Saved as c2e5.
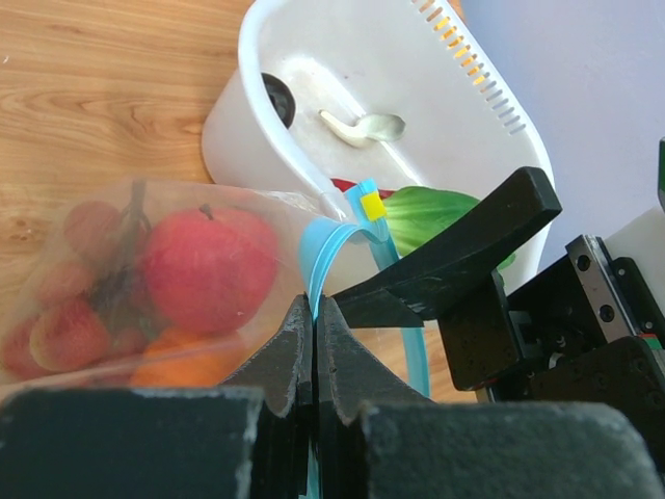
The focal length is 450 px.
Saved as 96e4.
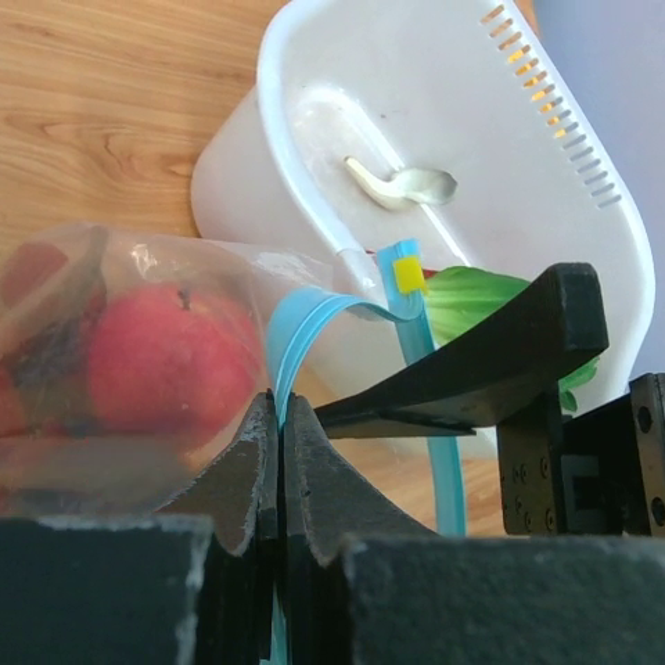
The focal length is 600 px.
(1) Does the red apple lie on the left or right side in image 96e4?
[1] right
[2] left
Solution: [2] left
